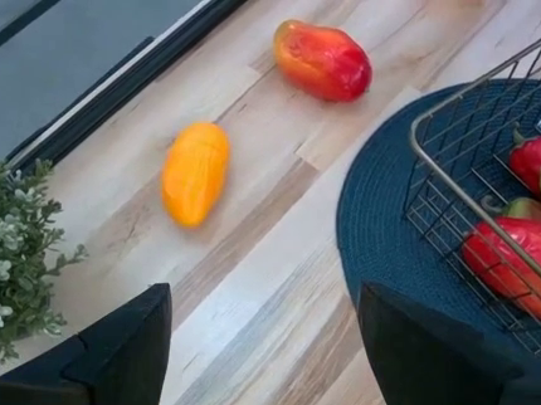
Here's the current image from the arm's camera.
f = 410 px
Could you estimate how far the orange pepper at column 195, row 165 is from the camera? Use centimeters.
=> 37.8 cm
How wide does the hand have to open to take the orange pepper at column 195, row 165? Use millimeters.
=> 58 mm
